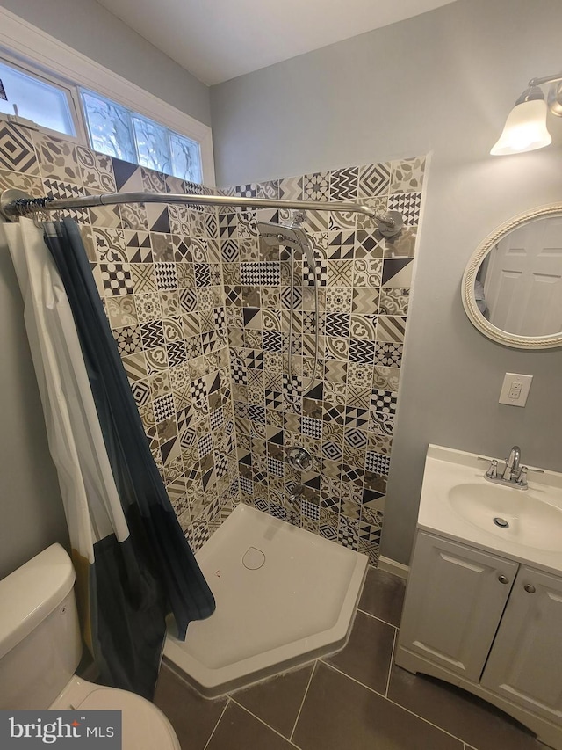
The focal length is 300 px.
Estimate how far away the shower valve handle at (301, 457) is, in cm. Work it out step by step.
Endpoints: (299, 446), (299, 471)
True size ≈ 15.1 cm
Apparent size = 471 − 446 = 25 px
Depth = focal length × true size ÷ apparent size = 300 × 15.1 ÷ 25 = 181.2 cm
